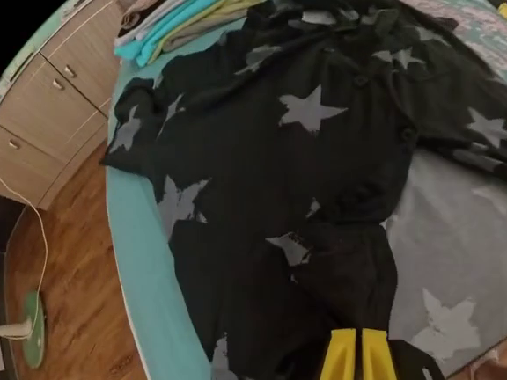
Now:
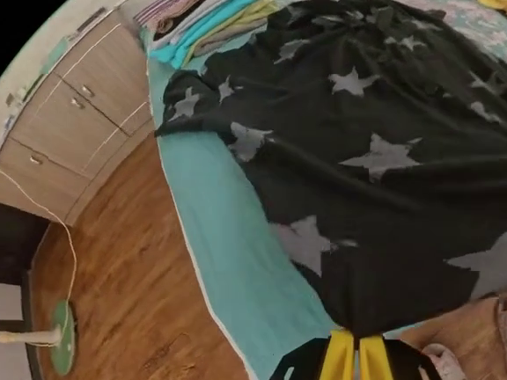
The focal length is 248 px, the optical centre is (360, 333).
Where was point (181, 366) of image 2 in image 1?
[146, 377]
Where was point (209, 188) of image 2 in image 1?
[146, 258]
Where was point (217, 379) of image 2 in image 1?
out of view
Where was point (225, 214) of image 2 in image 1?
[162, 295]
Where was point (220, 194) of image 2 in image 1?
[157, 269]
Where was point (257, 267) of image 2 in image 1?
[196, 365]
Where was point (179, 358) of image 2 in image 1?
[143, 368]
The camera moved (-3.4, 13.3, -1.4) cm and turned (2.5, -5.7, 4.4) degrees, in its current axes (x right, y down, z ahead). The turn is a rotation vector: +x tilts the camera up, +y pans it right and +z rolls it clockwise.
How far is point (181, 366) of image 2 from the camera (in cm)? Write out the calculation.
In image 1: (146, 377)
Lens distortion: too large to triangulate
Depth ≈ 80.7 cm
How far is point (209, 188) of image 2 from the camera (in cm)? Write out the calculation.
In image 1: (146, 258)
Lens distortion: too large to triangulate
Depth ≈ 26.0 cm
